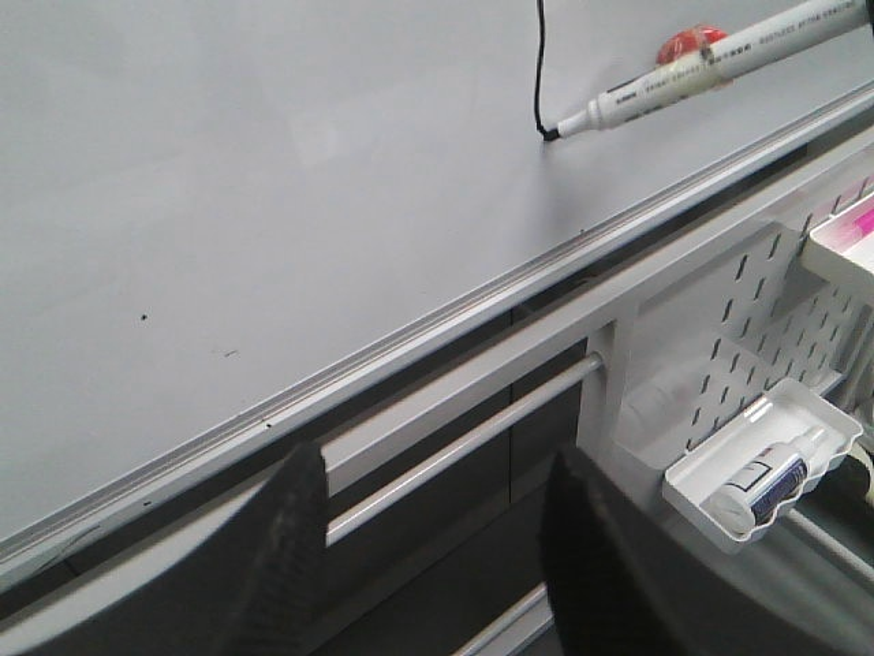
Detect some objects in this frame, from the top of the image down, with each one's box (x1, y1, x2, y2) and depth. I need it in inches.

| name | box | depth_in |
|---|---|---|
| white plastic tray | [800, 195, 874, 306] | 20.5 |
| white plastic tray | [662, 379, 862, 554] | 26.6 |

